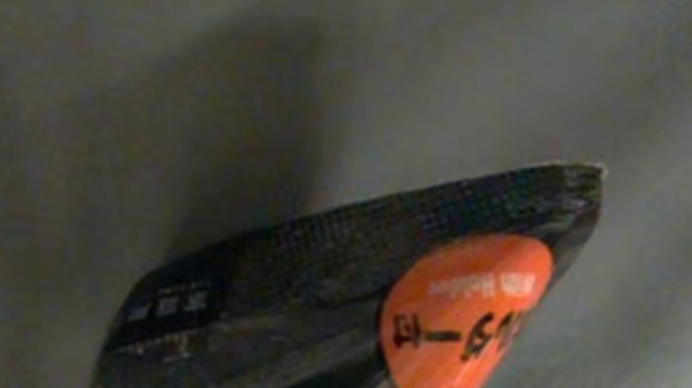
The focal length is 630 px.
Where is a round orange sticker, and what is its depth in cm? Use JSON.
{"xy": [468, 292], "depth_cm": 6.3}
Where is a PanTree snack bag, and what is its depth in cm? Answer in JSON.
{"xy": [310, 342], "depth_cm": 6.7}
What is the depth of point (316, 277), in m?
0.071
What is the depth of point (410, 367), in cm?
6.4
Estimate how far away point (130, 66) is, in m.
0.088
